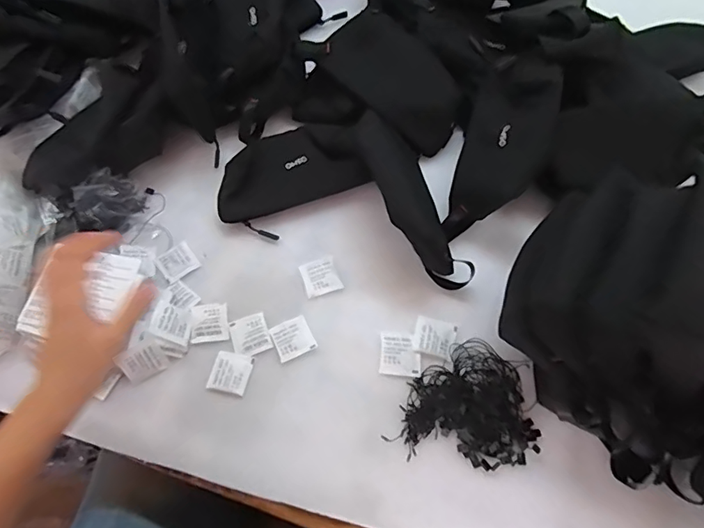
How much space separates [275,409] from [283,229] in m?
0.201

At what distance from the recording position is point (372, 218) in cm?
56.0

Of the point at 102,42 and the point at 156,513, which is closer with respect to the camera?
the point at 156,513

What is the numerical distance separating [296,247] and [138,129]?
9.03 inches

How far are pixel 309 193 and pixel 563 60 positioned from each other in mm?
304

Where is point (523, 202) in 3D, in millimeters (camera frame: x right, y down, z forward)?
(194, -70, 560)

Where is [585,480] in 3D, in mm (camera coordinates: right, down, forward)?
(208, 194, 444)

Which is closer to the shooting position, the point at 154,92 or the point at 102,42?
the point at 154,92

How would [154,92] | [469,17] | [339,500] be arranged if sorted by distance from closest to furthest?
[339,500] → [154,92] → [469,17]

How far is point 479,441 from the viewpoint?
1.475ft

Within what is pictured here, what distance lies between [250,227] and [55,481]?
0.453 meters

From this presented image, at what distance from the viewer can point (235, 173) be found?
563mm

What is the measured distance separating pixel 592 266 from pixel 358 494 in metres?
0.281

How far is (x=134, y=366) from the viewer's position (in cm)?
47.3

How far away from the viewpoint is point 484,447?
448 mm

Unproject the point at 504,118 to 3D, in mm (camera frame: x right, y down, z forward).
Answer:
(166, -158, 538)

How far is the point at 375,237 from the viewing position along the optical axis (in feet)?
1.801

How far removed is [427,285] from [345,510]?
0.233 metres

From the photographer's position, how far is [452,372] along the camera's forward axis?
18.71 inches

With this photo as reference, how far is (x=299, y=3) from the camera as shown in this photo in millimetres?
689

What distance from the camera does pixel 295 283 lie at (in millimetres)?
523

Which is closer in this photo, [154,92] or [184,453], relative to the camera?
[184,453]

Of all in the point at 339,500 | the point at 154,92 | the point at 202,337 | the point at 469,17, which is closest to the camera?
the point at 339,500
